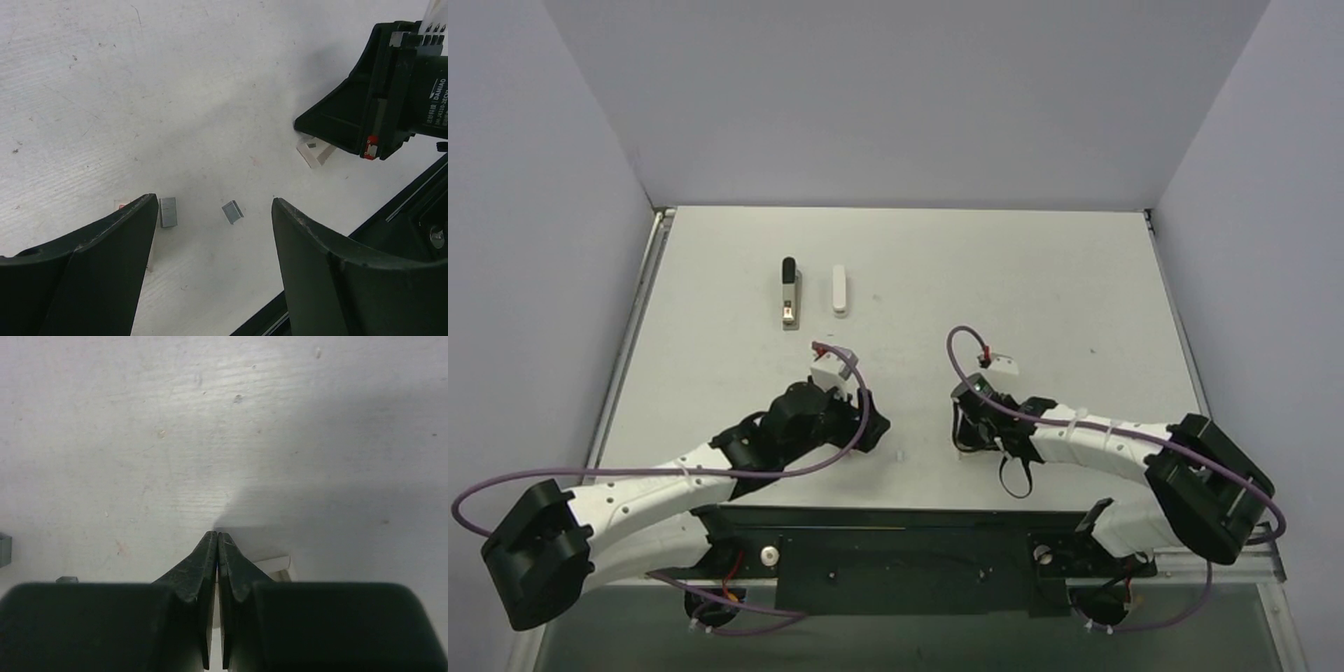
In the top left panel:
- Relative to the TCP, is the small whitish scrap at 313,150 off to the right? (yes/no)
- yes
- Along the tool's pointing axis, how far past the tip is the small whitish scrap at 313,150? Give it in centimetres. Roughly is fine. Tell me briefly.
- Still 13 cm.
